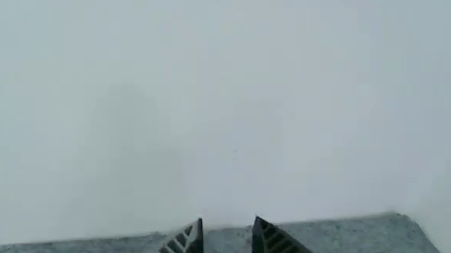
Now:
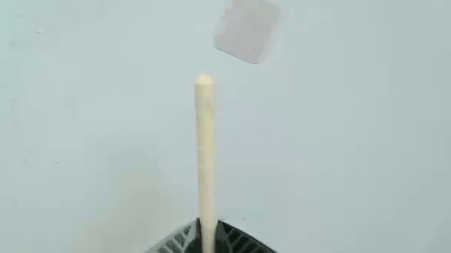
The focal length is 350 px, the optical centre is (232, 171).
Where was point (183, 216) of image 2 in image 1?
[165, 156]
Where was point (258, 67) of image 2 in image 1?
out of view
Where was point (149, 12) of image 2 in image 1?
out of view
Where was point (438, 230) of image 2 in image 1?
[450, 161]
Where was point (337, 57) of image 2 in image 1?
out of view
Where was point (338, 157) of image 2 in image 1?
[348, 79]
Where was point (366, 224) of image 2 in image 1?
[374, 158]
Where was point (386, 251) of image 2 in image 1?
[393, 186]
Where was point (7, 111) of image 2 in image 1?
out of view
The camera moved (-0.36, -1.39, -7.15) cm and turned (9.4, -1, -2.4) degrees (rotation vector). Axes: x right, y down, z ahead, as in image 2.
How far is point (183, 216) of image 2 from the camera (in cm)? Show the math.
Match in image 1: (165, 156)
Lens distortion: small
Corrected for the turn = (165, 156) rotated by (-9.4, 1, 2.4) degrees = (170, 211)
Disparity in x = 170 - 183 = -13 px
Pixels from centre = 170 - 232 = -62 px
Depth = (focal length * move right - pixels from centre * move ahead) / disparity = (350 * (-0.36) - (-62) * (-7.15)) / (-13) = (-126 - 443.3) / (-13) = -569.3 / (-13) = 43.8 cm
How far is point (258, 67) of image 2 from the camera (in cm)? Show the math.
Match in image 1: out of view, so can't triangulate
Estimated depth ≈ 37.1 cm
